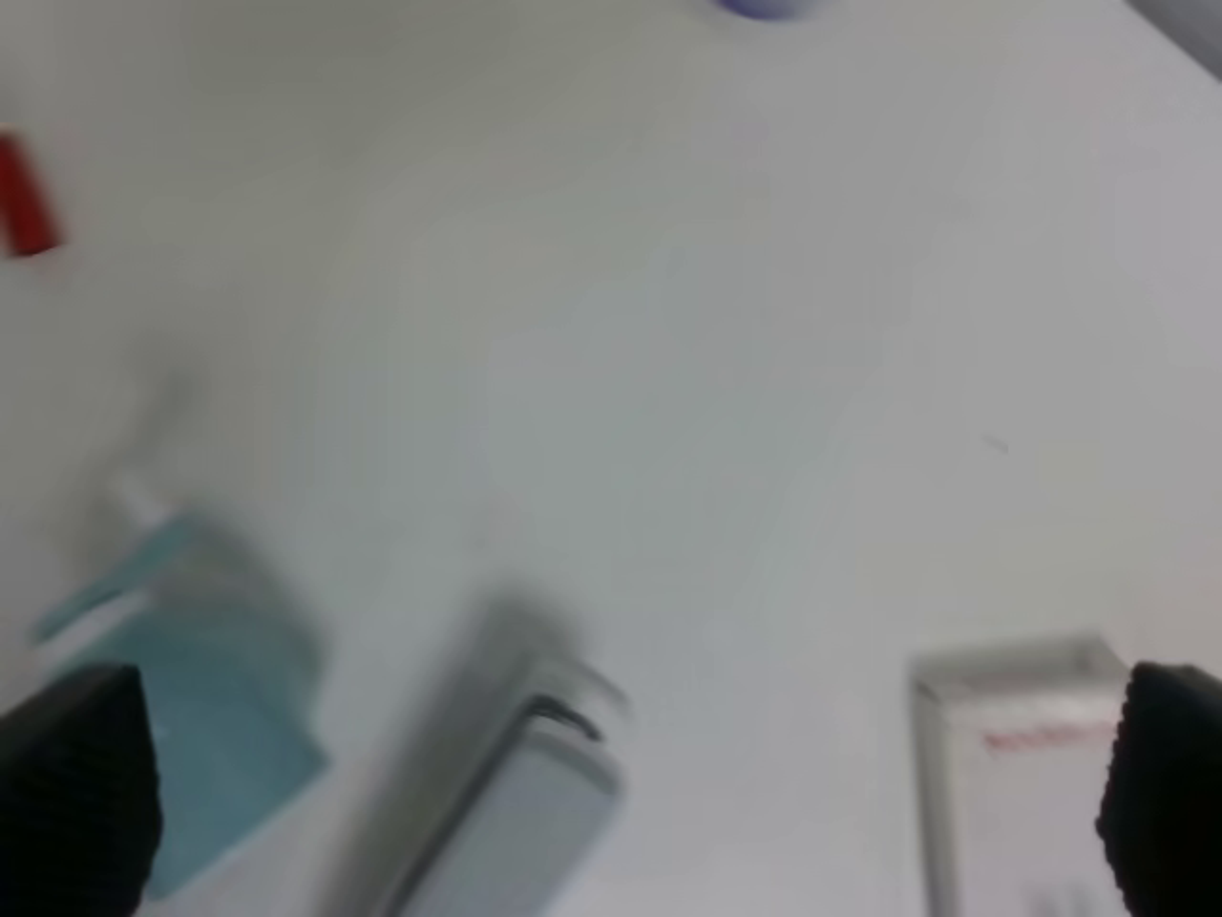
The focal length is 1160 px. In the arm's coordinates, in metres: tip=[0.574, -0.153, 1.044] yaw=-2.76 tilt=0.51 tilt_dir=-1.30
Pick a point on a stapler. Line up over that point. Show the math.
Stapler: pixel (518, 824)
Spot straight below the gripper: (543, 632)
Error right in the picture ~ -0.009 m
Error up in the picture ~ -0.052 m
Picture right, in the arm's axes = (cos(yaw), sin(yaw)) = (cos(-2.76), sin(-2.76)) = (-0.928, -0.372)
Picture up, in the arm's axes = (-sin(yaw), cos(yaw)) = (0.372, -0.928)
Move = error right * picture right + error up * picture up = -0.009 * (-0.928, -0.372) + (-0.052) * (0.372, -0.928) = (-0.011, 0.052) m
Target = tip + move = (0.574, -0.153) + (-0.011, 0.052) = (0.563, -0.101) m
Distance to move = sqrt((-0.011)**2 + 0.052**2) = 0.053 m
Lined up before the move (within 0.02 m)? 0.053 >= 0.02, so no
